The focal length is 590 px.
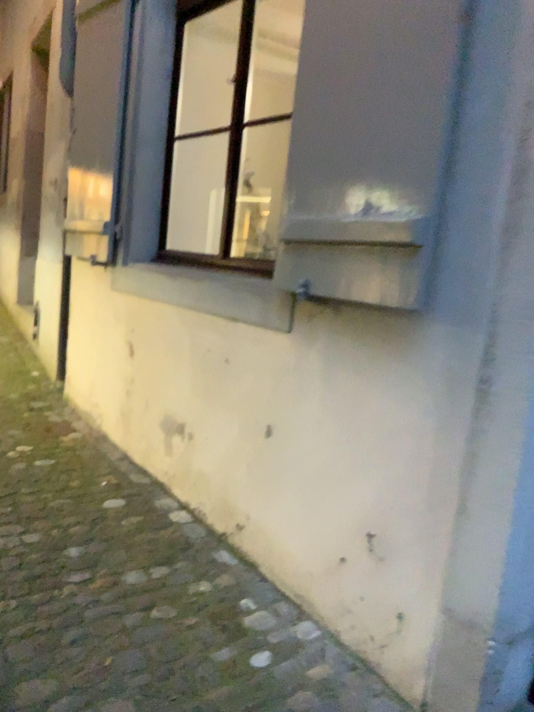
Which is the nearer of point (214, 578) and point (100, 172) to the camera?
point (214, 578)

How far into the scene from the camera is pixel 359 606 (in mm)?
1820

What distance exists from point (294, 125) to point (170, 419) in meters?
1.43

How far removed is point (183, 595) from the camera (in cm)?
200

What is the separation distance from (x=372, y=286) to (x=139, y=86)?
2006 mm

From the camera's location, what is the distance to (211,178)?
333cm

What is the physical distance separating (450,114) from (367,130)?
0.77ft

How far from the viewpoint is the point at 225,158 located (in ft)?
9.47

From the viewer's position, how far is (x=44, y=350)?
3996 millimetres

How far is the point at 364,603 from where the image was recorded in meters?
1.80

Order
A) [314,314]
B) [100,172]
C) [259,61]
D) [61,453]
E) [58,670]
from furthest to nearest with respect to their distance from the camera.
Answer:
1. [259,61]
2. [100,172]
3. [61,453]
4. [314,314]
5. [58,670]

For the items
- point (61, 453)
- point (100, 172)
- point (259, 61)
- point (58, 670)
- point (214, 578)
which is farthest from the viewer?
point (259, 61)

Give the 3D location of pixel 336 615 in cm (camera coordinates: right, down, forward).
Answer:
(23, 85, 189)

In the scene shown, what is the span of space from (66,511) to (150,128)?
6.23ft

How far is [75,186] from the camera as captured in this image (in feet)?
11.3

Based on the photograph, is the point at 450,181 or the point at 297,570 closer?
the point at 450,181

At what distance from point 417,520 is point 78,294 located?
261 cm

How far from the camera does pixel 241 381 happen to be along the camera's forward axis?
89.3 inches

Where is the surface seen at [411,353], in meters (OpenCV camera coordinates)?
(0.41, 0.01, 1.65)

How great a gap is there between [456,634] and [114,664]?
933mm

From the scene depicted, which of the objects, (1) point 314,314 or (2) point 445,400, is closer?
(2) point 445,400

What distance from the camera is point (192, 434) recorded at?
101 inches

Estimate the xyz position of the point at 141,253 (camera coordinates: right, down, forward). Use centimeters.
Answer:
(-65, -50, 311)
